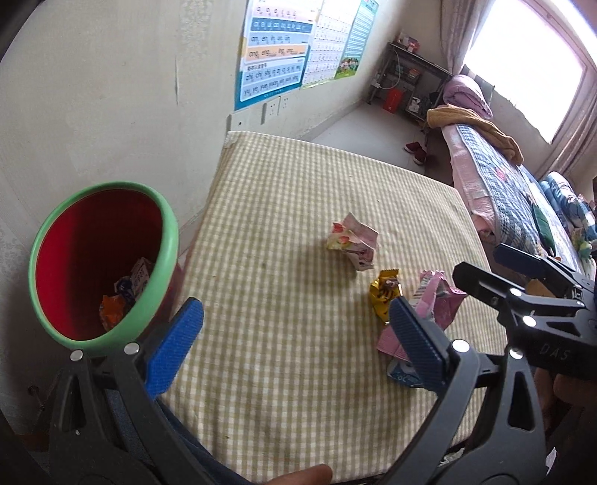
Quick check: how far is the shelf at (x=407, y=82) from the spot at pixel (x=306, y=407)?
265.8 centimeters
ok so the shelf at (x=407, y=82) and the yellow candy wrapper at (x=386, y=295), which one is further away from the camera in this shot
The shelf
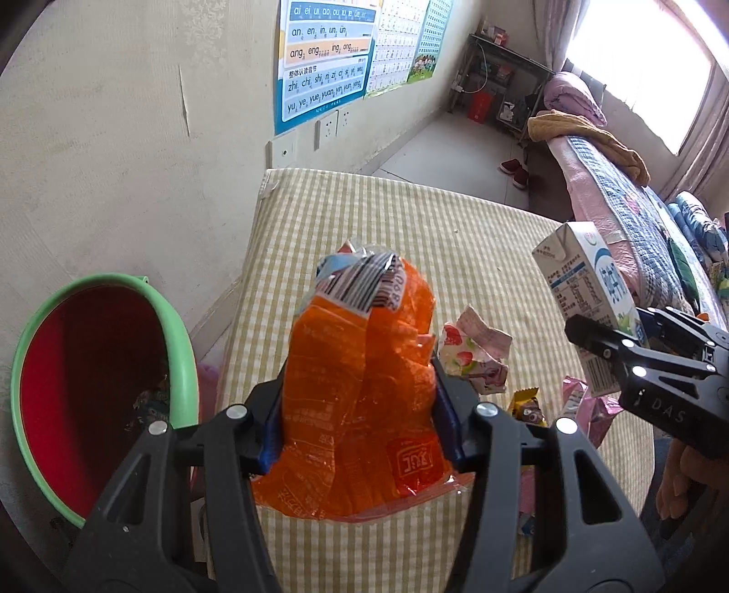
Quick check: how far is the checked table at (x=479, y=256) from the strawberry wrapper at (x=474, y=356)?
14.9 centimeters
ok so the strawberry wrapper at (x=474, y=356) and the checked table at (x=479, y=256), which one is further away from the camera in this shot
The checked table
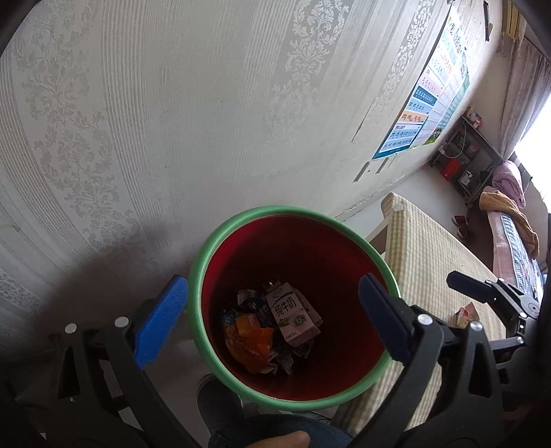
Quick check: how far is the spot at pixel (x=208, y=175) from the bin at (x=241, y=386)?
24.4 centimeters
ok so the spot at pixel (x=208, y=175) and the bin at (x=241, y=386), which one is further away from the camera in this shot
The spot at pixel (x=208, y=175)
